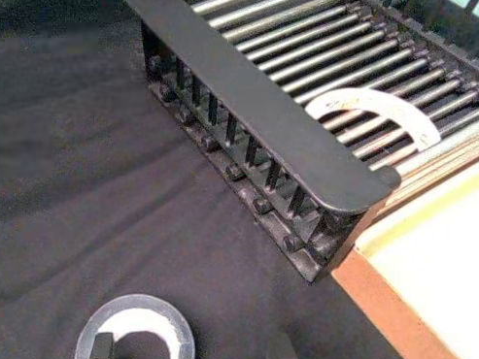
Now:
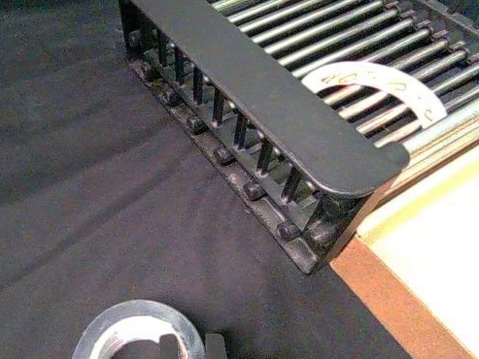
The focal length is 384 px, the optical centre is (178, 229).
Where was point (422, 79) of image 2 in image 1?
[419, 105]
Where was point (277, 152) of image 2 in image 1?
[284, 171]
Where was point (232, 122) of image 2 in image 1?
[244, 142]
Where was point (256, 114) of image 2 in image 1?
[264, 137]
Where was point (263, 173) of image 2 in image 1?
[271, 189]
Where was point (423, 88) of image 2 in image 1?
[419, 114]
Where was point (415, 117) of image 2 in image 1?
[412, 141]
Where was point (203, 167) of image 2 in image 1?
[216, 182]
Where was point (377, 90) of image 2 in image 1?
[377, 115]
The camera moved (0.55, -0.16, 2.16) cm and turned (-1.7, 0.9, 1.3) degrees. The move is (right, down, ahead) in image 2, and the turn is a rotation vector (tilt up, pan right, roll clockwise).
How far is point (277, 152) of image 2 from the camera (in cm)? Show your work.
Same point in image 1: (284, 171)
Lens distortion: small
Corrected for the turn = (284, 171) rotated by (1.7, -0.9, -1.3) degrees = (277, 157)
Disparity in y = 157 - 152 = 5 px, too small to triangulate
Depth ≈ 21.2 cm
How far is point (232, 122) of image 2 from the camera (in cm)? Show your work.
Same point in image 1: (244, 142)
Lens distortion: small
Corrected for the turn = (244, 142) rotated by (1.7, -0.9, -1.3) degrees = (236, 129)
Disparity in y = 129 - 122 = 7 px, too small to triangulate
Depth ≈ 24.1 cm
